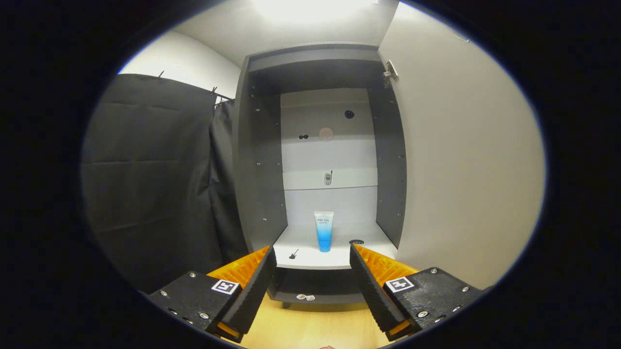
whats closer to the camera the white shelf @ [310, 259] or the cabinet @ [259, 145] The white shelf
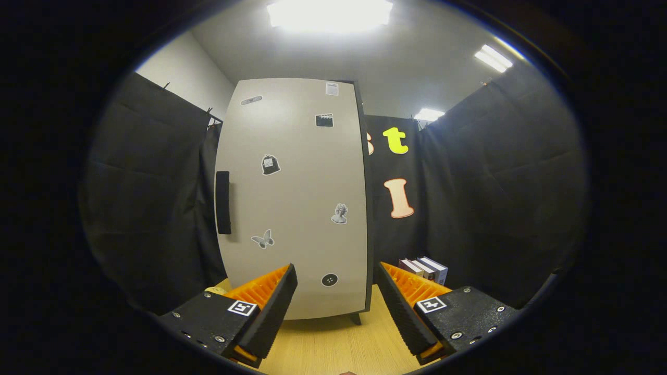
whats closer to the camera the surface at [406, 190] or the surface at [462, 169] The surface at [462, 169]
